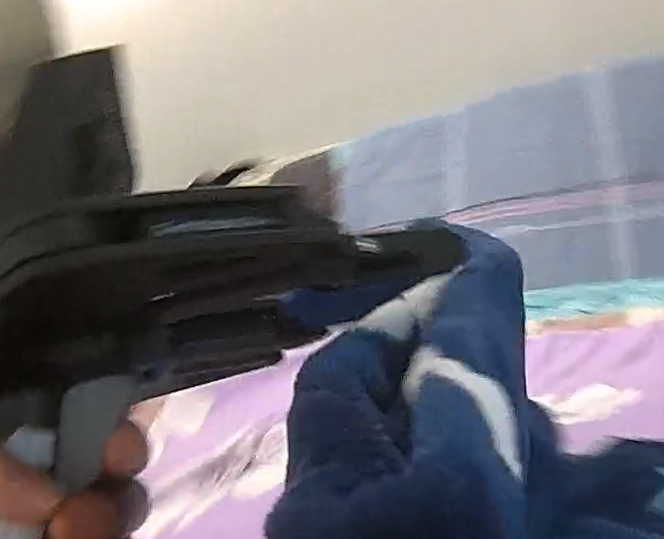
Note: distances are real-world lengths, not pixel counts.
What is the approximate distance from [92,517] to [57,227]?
0.235ft

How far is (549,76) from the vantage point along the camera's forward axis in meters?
1.23

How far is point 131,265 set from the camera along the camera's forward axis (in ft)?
0.41

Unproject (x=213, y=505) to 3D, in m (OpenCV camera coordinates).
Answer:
(-0.123, 0.231, 0.573)

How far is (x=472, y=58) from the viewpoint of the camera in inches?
51.77

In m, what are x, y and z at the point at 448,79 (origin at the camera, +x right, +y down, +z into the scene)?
(0.254, -0.446, 1.353)

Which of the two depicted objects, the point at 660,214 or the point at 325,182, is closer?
the point at 660,214

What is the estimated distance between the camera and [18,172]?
0.15 m

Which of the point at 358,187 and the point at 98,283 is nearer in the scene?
the point at 98,283

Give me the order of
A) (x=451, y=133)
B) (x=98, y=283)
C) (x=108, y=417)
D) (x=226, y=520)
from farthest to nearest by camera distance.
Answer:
1. (x=451, y=133)
2. (x=226, y=520)
3. (x=108, y=417)
4. (x=98, y=283)

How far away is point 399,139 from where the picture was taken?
1318 millimetres

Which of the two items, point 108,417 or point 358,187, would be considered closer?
point 108,417

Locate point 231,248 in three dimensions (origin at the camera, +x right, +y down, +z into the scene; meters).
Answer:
(-0.022, -0.005, 0.131)

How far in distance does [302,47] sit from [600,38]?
74.1cm

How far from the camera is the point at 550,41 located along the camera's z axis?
1.22 meters

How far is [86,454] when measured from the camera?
14.2 centimetres

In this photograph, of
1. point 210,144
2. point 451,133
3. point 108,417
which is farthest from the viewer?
point 210,144

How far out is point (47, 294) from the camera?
12.3cm

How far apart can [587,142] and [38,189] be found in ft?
3.52

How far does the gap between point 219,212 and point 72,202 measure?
0.03m

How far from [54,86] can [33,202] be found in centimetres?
4.0

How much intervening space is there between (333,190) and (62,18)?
54.97 inches

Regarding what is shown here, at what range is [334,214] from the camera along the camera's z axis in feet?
4.33
